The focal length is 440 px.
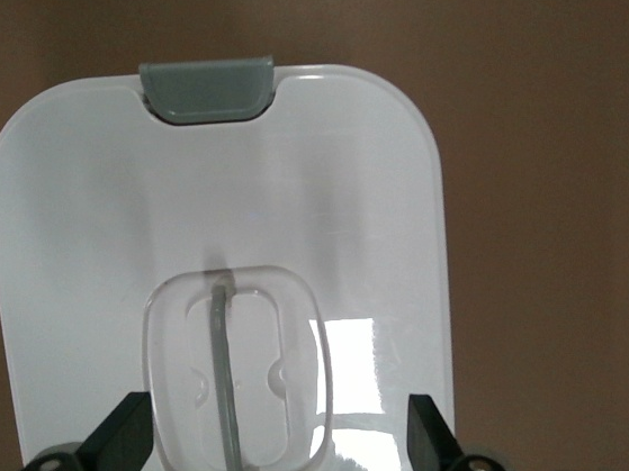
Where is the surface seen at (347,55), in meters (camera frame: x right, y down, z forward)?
(0.027, -0.151, 0.371)

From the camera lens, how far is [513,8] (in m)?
0.38

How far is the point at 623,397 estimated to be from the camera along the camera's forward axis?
1.316ft

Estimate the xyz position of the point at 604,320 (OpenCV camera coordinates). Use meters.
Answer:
(0.265, 0.078, 0.397)

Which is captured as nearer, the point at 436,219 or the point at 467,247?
the point at 436,219

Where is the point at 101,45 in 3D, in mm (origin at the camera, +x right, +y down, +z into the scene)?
(-174, -155, 357)

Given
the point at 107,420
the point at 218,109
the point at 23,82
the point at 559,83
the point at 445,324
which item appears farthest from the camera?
the point at 559,83

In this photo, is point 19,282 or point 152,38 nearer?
point 19,282

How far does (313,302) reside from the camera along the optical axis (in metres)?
0.23

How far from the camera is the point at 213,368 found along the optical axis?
0.23m

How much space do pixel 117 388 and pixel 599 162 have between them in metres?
0.42

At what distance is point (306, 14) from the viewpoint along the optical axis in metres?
0.37

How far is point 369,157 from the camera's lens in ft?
0.73

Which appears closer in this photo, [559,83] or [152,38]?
[152,38]

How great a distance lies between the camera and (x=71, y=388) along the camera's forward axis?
8.74 inches

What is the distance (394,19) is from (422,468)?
0.35 m

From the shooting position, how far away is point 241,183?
219mm

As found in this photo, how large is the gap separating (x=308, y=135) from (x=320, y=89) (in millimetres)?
23

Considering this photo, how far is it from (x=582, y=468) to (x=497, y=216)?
0.829 feet

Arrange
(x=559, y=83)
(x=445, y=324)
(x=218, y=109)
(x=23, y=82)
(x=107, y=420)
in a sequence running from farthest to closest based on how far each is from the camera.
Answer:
(x=559, y=83)
(x=23, y=82)
(x=445, y=324)
(x=218, y=109)
(x=107, y=420)

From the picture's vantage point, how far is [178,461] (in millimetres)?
230

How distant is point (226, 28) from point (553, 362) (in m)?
0.41

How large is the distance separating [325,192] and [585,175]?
0.29m
